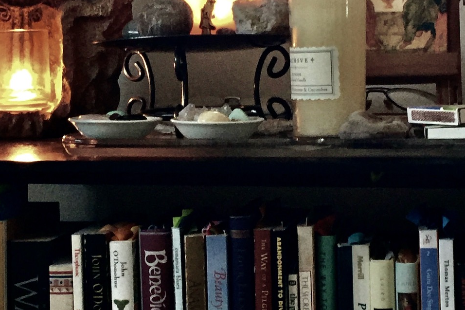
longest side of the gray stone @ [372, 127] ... 5.8 cm.
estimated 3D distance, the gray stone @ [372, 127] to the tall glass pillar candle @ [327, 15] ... 10.6 cm.
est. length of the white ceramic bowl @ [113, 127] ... 7.7 cm.
